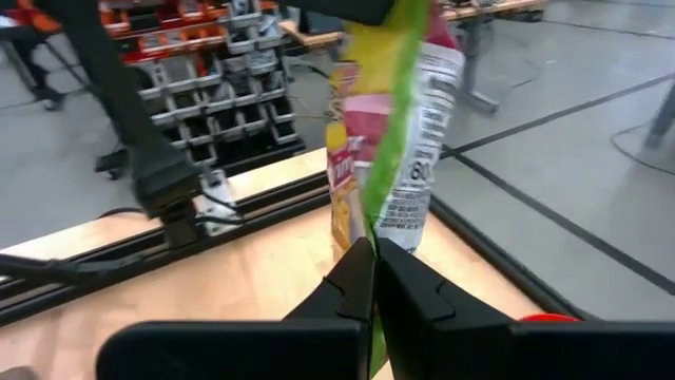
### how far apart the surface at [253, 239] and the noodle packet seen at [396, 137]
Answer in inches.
approx 18.4 in

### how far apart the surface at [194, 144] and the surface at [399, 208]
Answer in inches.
approx 84.3 in

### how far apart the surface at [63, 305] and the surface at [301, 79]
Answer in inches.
approx 133.4 in

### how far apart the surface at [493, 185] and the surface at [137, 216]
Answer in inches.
approx 73.9 in

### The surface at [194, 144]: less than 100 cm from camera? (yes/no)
No.

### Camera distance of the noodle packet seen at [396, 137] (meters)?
The noodle packet seen at [396, 137] sits about 0.106 m away.

